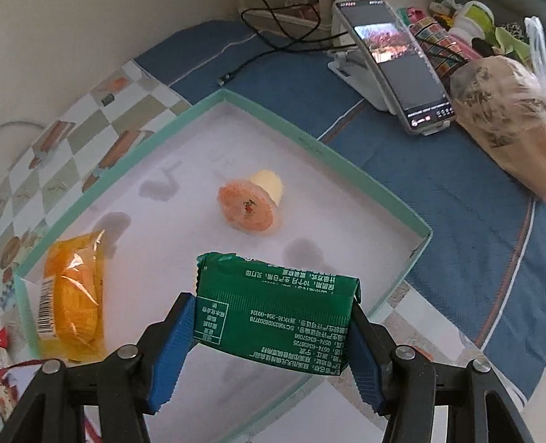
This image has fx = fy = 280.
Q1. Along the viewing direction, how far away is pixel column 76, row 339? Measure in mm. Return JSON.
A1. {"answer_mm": 149}

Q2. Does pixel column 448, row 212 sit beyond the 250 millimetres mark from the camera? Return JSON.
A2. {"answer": false}

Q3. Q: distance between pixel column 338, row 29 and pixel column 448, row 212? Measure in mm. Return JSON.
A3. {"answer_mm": 262}

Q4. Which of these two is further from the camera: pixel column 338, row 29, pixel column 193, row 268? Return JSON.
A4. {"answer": "pixel column 338, row 29"}

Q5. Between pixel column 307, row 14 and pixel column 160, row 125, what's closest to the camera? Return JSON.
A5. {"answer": "pixel column 160, row 125"}

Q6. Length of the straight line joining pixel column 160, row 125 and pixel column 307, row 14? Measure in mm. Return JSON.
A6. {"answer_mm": 356}

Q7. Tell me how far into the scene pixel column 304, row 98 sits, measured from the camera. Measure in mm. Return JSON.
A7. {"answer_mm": 276}

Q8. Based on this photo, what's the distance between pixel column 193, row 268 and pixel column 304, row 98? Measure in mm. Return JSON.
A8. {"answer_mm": 205}

